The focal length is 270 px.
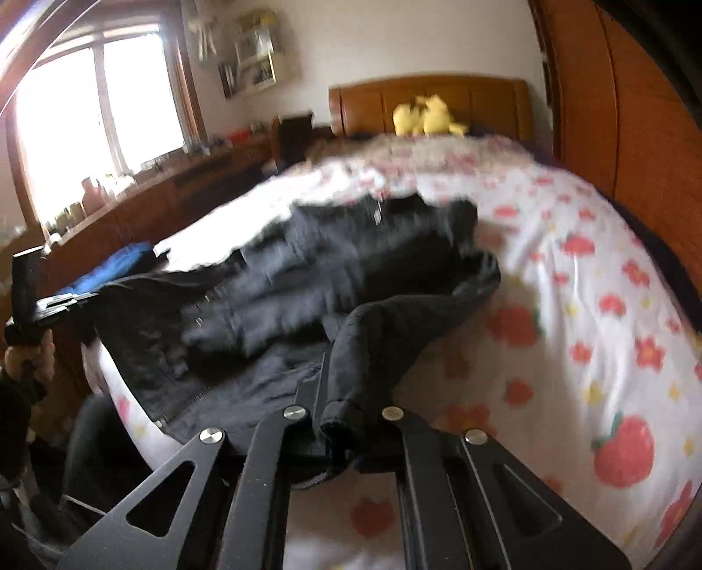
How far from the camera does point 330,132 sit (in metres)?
1.714

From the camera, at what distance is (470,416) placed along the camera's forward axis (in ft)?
0.702

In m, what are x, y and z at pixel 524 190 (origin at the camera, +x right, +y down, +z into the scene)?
(0.491, -0.283, 0.591)

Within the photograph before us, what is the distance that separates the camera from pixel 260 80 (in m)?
1.598

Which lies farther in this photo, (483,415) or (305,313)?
(305,313)

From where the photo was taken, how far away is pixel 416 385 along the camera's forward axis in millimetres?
252

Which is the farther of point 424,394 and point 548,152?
point 548,152

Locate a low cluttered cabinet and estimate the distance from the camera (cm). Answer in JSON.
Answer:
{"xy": [175, 188], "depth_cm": 114.4}

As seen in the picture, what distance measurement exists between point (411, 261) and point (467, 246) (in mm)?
105

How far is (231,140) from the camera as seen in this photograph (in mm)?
1614

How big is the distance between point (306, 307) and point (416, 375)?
5.89 inches

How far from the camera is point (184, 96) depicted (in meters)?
1.334

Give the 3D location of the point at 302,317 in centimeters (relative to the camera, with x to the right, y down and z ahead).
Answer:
(-5.1, 2.9, 31.1)

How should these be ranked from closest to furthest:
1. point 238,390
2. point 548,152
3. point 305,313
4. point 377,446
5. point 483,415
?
point 377,446, point 483,415, point 238,390, point 305,313, point 548,152

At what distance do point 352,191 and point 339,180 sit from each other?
0.561 feet

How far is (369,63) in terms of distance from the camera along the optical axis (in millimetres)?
1476

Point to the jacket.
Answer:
(328, 272)

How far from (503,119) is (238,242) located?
6.148 ft

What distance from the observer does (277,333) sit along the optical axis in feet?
0.987
